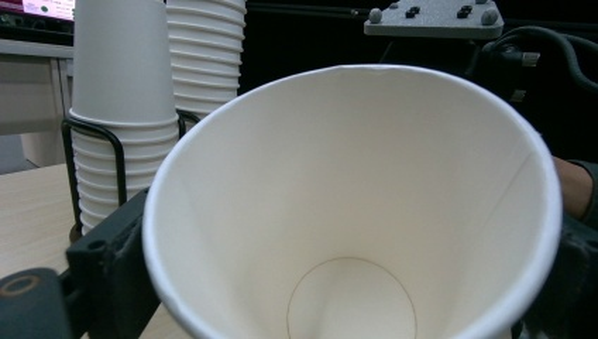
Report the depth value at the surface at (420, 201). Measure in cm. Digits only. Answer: 9.2
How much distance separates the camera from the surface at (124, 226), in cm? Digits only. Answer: 6.8
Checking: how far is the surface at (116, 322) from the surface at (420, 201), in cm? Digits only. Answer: 8.3
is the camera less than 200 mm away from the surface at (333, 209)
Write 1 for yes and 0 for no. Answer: 1
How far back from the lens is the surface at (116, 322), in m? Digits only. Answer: 0.064
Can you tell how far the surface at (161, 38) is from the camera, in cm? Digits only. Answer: 25.2
